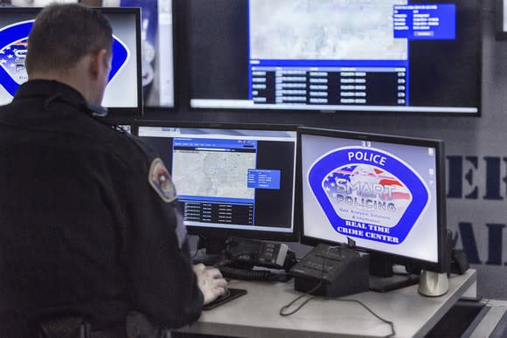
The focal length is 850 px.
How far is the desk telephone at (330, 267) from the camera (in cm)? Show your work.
Edge pixels: (292, 270), (369, 271)
Physical span across the view ≈ 21.6 cm
Span in the image = √((369 - 292)² + (271 - 270)²) = 77 px
Depth = focal length × physical span / span in the image = 850 × 21.6 / 77 = 238.4 cm
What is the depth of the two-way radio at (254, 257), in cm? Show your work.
Edge pixels: (219, 257), (294, 265)
Physical span across the view ≈ 22.9 cm
Span in the image = √((294 - 219)² + (265 - 257)²) = 75 px
Depth = focal length × physical span / span in the image = 850 × 22.9 / 75 = 259.5 cm
